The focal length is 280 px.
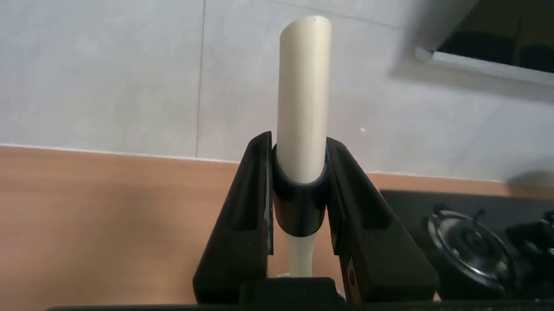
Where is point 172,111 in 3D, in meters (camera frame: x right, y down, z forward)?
(-0.230, -0.107, 0.616)

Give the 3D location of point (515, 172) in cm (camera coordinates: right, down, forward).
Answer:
(82.9, 4.4, 97.5)

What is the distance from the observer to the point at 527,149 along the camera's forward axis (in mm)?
904

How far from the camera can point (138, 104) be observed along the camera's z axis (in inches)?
23.35

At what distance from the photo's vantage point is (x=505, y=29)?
0.489 meters

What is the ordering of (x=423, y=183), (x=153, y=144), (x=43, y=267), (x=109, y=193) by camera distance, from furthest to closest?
(x=423, y=183) > (x=153, y=144) > (x=109, y=193) > (x=43, y=267)

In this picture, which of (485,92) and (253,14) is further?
(485,92)

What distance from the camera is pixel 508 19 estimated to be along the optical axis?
0.472 metres

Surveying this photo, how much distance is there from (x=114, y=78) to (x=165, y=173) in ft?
0.721

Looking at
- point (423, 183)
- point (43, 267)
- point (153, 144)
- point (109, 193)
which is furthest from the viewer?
point (423, 183)

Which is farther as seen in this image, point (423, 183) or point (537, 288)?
point (423, 183)

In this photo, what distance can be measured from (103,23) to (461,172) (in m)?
1.043

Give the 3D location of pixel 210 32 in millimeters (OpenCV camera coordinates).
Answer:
(-124, -237, 522)

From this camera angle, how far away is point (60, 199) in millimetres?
520

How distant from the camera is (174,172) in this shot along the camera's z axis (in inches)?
25.26

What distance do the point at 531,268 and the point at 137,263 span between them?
35.32 inches

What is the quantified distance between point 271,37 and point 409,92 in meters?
0.363

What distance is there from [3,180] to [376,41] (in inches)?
30.48

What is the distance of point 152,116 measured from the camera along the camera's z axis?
61.7 centimetres

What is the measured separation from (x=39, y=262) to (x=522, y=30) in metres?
0.893

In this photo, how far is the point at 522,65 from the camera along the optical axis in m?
0.558

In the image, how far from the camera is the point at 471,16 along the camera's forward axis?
0.465 metres

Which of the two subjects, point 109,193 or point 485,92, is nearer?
point 109,193
